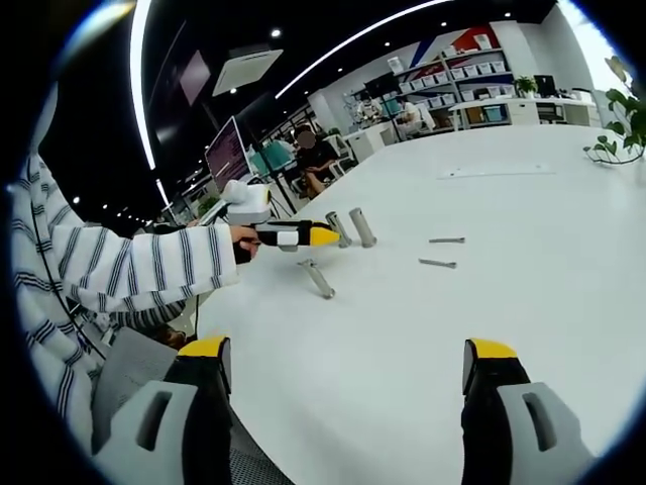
- Which sits in front relative to the camera, the point at (359, 380) or the point at (452, 179)? Answer in a sentence.
- Between the point at (359, 380) and the point at (452, 179), the lens is nearest to the point at (359, 380).
- Measure how far the point at (168, 208) and the point at (448, 172) are from each other. Answer in a sentence.
- The straight-line distance between the point at (168, 208) and the point at (448, 172) is 5645 mm.
- Need depth of the point at (168, 208) from the camera. Answer in a sentence.
- The point at (168, 208) appears at a camera distance of 3928 mm.
- Give me the depth of the point at (471, 167). Answer in a sentence.
- From the viewpoint of this photo, the point at (471, 167) is 418 mm away.
- please estimate depth for the point at (448, 172)
Answer in a sentence.
- The image puts the point at (448, 172) at a depth of 448 mm.
- Depth check: is the point at (280, 195) in front of the point at (276, 424) from the camera's point of view? Write 1 for yes and 0 for no.
- 0
